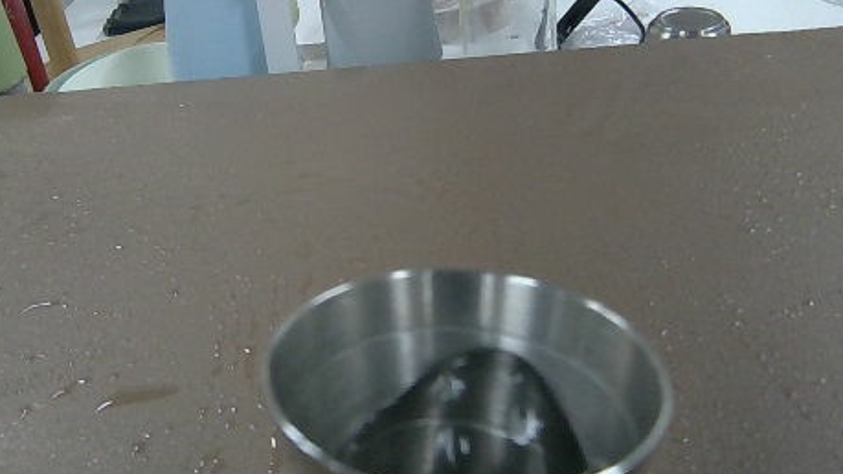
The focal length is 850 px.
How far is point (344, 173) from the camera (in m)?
0.380
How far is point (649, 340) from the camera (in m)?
0.269
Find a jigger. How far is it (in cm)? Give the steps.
Pixel: (471, 416)
Opposite edges: (285, 434), (662, 434)
Size in pixels = 662 - 285 = 377 px
Actual size ≈ 9.2 cm
Depth = focal length × actual size / size in pixels = 850 × 9.2 / 377 = 20.7 cm
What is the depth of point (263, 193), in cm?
37.3
